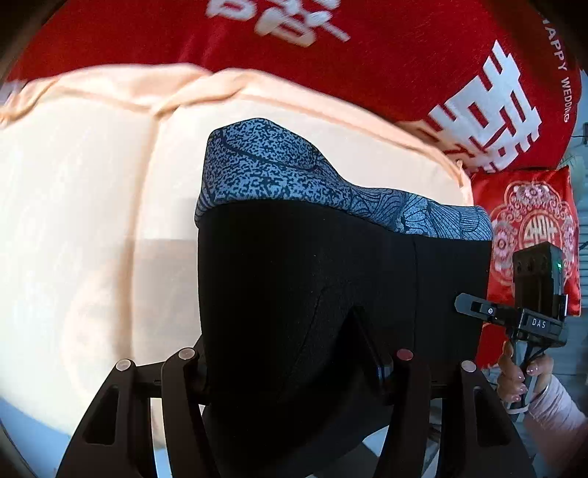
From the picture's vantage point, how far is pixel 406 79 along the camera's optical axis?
0.210 metres

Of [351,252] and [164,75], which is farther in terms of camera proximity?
[164,75]

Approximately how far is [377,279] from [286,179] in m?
0.075

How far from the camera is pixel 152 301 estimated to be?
0.182 metres

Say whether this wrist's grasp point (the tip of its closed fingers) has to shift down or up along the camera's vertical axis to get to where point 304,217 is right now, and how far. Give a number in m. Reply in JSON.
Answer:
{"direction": "up", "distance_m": 0.047}

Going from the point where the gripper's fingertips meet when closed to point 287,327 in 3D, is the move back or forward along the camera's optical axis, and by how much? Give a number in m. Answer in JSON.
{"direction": "back", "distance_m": 0.049}

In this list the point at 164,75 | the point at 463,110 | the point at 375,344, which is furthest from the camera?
the point at 463,110

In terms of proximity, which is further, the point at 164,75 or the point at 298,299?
the point at 164,75

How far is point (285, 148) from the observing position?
0.288 ft

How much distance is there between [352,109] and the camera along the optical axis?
27.9cm

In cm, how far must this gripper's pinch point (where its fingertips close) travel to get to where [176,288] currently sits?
12.7

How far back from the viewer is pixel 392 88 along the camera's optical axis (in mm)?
231

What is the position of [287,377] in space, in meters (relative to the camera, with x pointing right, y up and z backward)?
(-0.003, -0.051, -0.080)

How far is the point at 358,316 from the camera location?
0.335 feet

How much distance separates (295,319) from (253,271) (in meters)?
0.025

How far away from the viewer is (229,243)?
80mm

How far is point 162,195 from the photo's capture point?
197 millimetres

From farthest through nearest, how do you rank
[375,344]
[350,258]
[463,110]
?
[463,110] > [350,258] > [375,344]

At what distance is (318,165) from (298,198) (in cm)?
2.3

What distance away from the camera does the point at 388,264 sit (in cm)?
12.7

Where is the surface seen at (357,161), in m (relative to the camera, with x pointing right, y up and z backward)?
(0.084, 0.117, -0.279)

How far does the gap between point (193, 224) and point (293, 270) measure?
155mm

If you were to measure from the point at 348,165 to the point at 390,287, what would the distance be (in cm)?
19.6

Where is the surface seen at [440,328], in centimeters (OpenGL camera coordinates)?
(12.6, -6.8, -15.7)

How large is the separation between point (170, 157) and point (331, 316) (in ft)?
0.734

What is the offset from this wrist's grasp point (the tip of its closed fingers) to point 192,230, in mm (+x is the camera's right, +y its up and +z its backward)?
(-97, 53, -71)

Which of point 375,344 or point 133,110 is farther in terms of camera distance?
point 133,110
